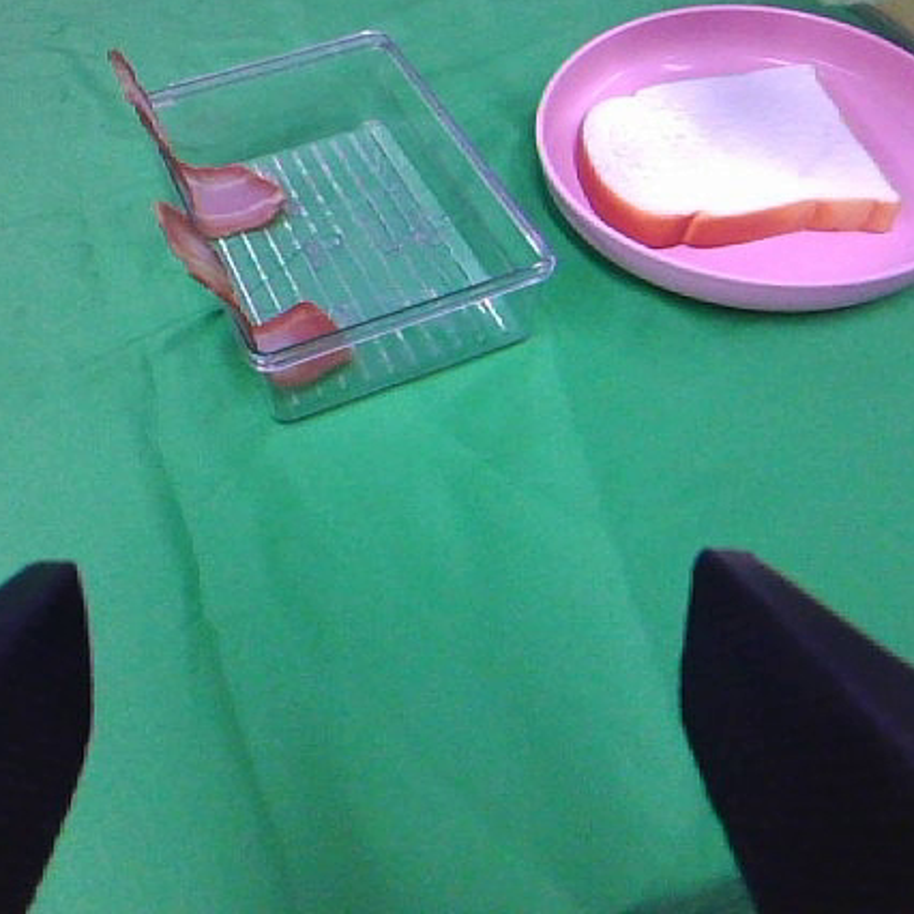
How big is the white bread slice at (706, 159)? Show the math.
True span: about 13.2 cm
Edges: (578, 171), (860, 145)
Span in pixels = sqrt((860 - 578)^2 + (171 - 145)^2) = 283 px
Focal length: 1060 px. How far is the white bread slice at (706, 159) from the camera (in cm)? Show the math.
Distance = focal length * true span / span in pixels = 1060 * 13.2 / 283 = 49.4 cm
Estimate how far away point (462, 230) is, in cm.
51.0
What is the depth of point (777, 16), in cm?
56.8
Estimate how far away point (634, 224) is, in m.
0.494
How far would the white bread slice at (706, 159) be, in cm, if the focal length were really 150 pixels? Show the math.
Distance = focal length * true span / span in pixels = 150 * 13.2 / 283 = 7.0 cm
